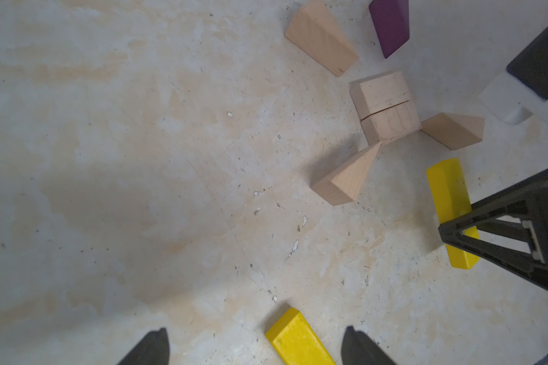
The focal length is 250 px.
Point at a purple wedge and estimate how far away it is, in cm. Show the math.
Pixel: (389, 18)
Edges: (372, 19), (408, 18)
Apparent size = sqrt((408 - 372)^2 + (19 - 18)^2) = 36 px
True size: about 3.4 cm
Depth = focal length * true size / apparent size = 250 * 3.4 / 36 = 23.6 cm
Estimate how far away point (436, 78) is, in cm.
27.7
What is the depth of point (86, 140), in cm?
16.0
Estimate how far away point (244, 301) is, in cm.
17.9
